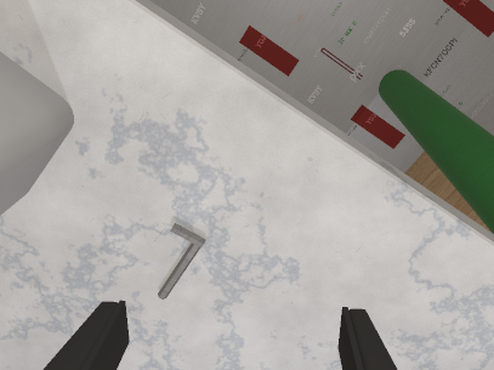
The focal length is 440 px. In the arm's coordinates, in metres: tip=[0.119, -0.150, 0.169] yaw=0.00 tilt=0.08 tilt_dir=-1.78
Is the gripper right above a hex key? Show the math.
Hex key: pixel (185, 259)
Spot straight below the gripper: (261, 140)
Offset right in the picture ≈ -0.055 m
Offset up in the picture ≈ -0.094 m
Picture right, in the arm's axes = (cos(yaw), sin(yaw)) = (cos(0.00), sin(0.00)) = (1.000, 0.000)
Picture up, in the arm's axes = (-sin(yaw), cos(yaw)) = (0.000, 1.000)
Move = offset right × picture right + offset up × picture up = -0.055 × (1.000, 0.000) + (-0.094) × (0.000, 1.000) = (-0.055, -0.094) m
Goal = tip + move = (0.119, -0.150) + (-0.055, -0.094) = (0.064, -0.244) m
Length of the move = √((-0.055)² + (-0.094)²) = 0.109 m
Lined up (within 0.02 m)? 0.109 ≥ 0.02, so no
